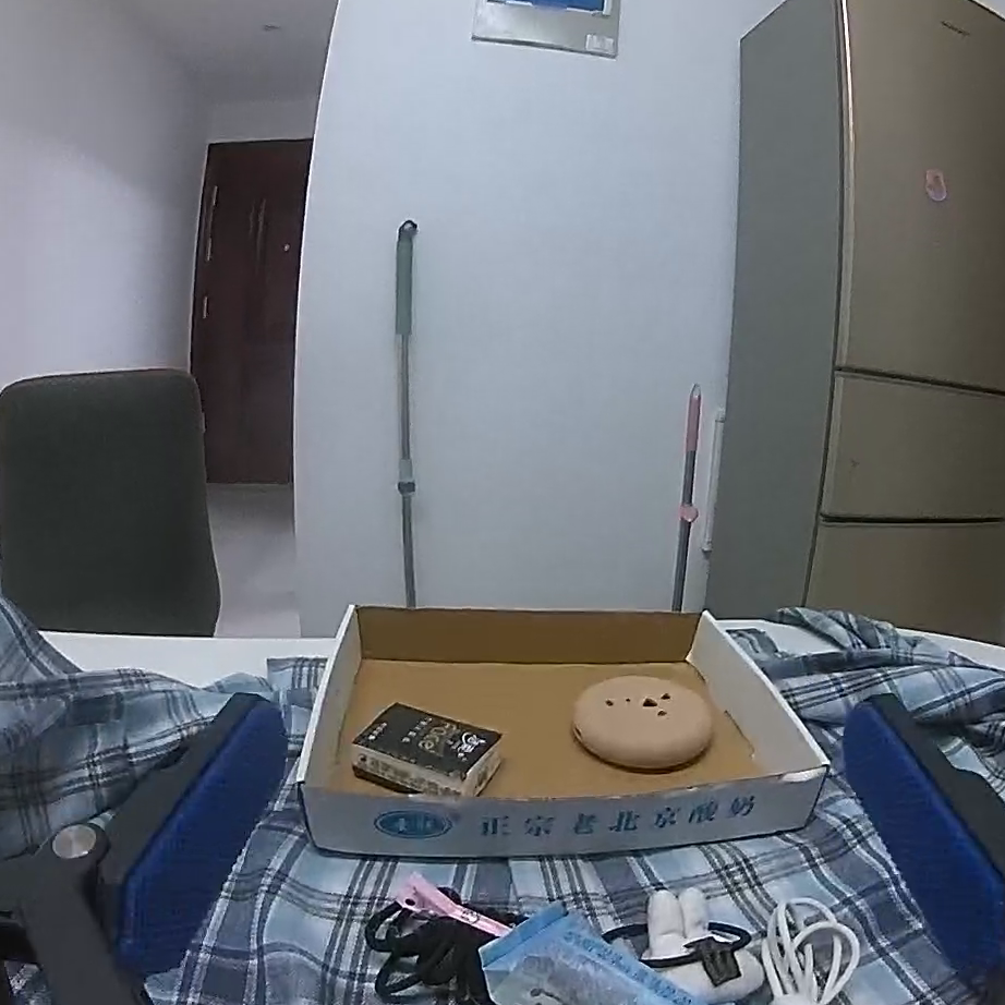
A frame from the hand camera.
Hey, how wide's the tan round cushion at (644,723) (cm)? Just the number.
8.1
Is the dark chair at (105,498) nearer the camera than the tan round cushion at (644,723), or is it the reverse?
tan round cushion
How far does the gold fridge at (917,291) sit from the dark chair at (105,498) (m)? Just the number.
1.366
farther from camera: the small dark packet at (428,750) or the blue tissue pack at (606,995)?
small dark packet
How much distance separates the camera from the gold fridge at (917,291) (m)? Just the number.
0.998
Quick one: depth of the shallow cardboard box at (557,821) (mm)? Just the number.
262
